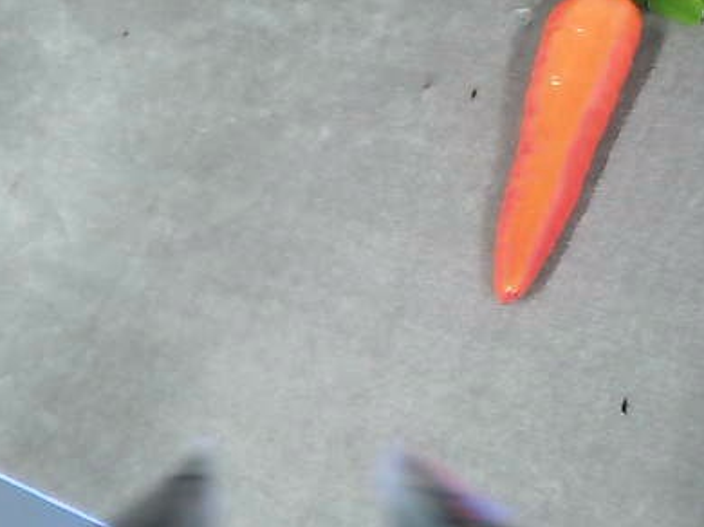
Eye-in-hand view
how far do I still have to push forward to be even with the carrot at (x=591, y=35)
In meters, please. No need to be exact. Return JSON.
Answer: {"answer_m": 0.25}
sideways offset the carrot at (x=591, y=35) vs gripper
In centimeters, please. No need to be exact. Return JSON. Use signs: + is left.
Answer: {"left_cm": -12}
